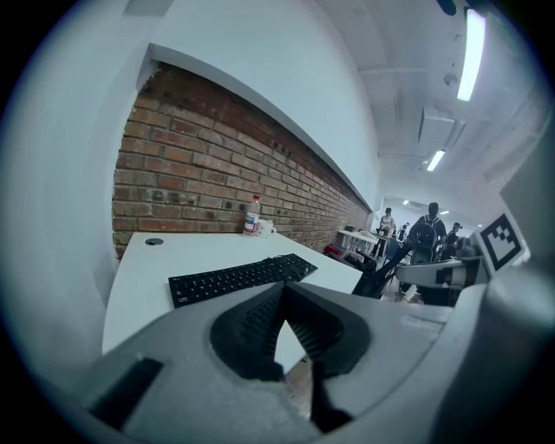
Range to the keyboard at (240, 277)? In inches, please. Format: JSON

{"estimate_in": 11.8}

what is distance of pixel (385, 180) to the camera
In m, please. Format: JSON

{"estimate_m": 3.421}

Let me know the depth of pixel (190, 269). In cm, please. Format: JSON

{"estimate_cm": 30.5}

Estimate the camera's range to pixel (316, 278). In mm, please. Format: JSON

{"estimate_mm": 422}

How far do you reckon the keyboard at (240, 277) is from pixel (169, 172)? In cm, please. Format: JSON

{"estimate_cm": 48.5}

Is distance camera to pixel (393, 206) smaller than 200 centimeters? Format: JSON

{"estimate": false}

